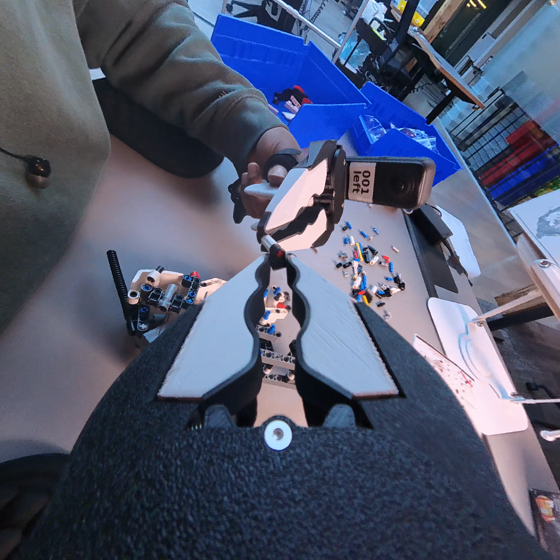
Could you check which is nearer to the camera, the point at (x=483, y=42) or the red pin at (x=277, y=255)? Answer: red pin at (x=277, y=255)
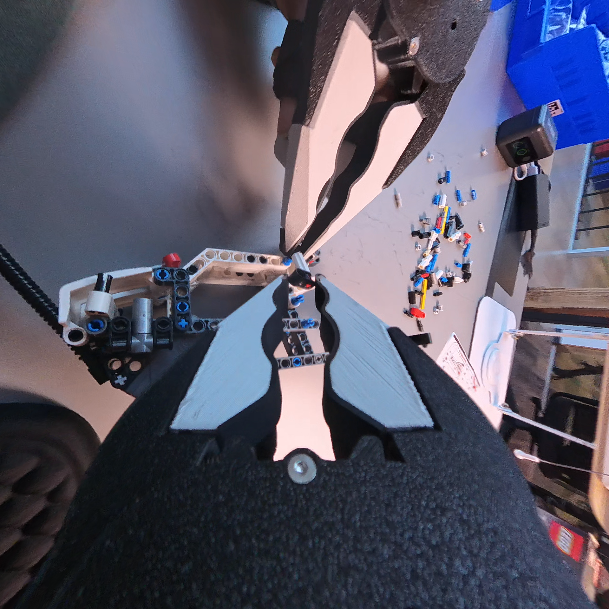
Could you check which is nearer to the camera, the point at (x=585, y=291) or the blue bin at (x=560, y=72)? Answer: blue bin at (x=560, y=72)
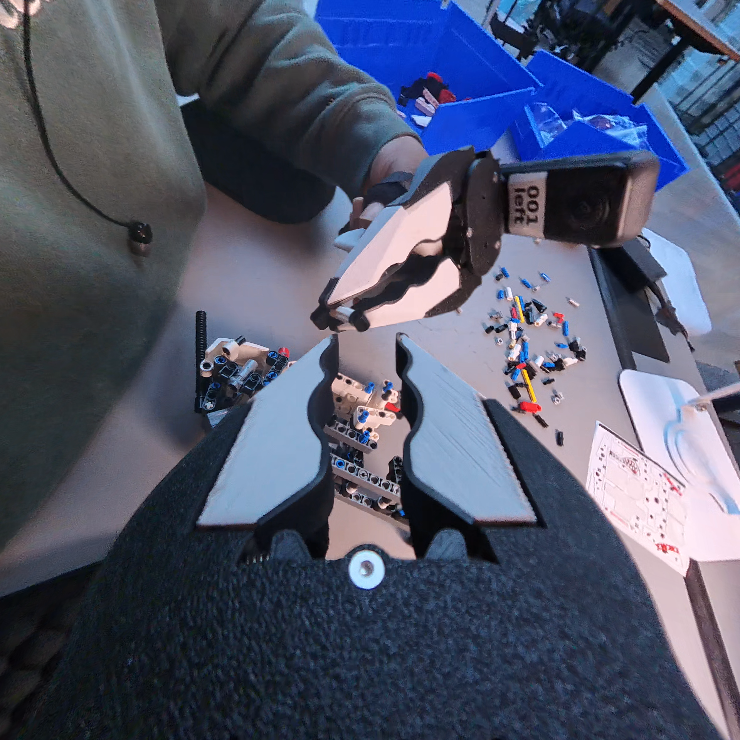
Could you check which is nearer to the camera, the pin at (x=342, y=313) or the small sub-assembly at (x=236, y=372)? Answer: pin
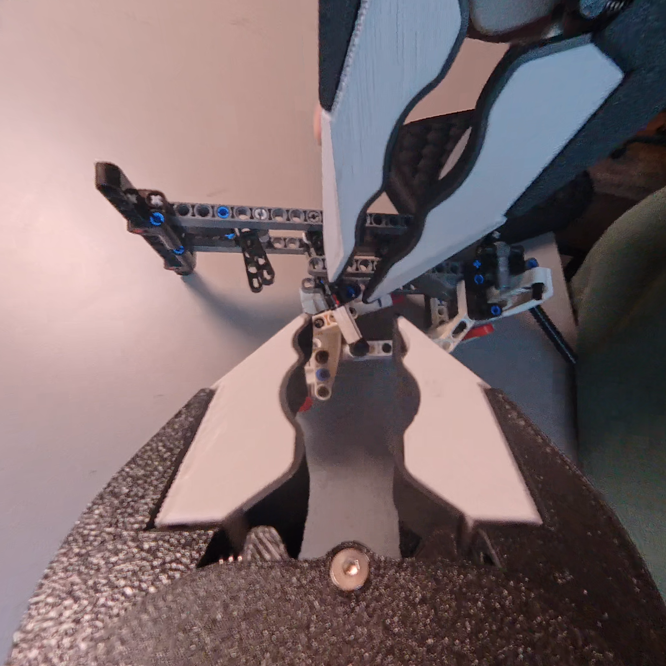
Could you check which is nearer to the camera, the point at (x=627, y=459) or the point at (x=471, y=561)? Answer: point at (x=471, y=561)
